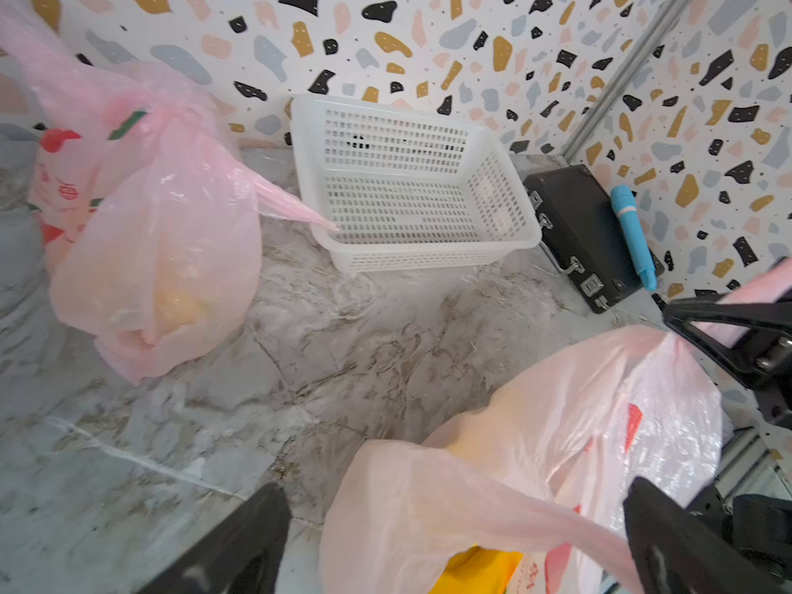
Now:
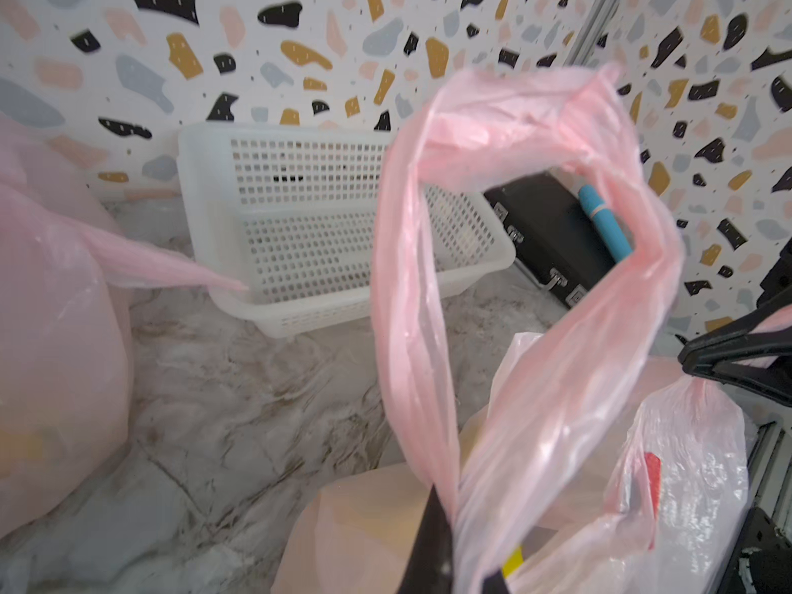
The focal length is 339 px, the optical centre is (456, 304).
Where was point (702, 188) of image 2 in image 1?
[726, 205]
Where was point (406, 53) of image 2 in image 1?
[475, 48]
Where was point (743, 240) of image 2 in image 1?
[755, 259]
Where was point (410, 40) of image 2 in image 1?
[480, 37]
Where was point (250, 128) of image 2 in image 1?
[342, 102]
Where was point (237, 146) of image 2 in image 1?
[330, 115]
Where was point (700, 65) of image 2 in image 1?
[744, 89]
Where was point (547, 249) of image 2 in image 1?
[571, 239]
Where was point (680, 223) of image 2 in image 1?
[700, 235]
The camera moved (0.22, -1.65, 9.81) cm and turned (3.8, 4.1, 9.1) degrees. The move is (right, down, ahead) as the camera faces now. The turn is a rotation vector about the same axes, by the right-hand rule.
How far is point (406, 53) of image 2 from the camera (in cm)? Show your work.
Match in image 1: (475, 48)
Lens distortion: small, but non-square pixels can throw off triangulation
Depth: about 50.2 cm
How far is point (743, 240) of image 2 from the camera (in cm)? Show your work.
Match in image 1: (755, 259)
Lens distortion: small
Corrected for the turn = (755, 259) rotated by (-3.8, -4.1, -9.1) degrees = (703, 242)
Shift in x = 703 - 743 = -40 px
Pixels from centre = 703 - 456 = 247 px
Depth = (focal length * move right - pixels from centre * move ahead) / shift = (339 * 0.22 - 247 * 9.81) / (-40) = (74.58 - 2423.07) / (-40) = -2348.49 / (-40) = 58.7 cm
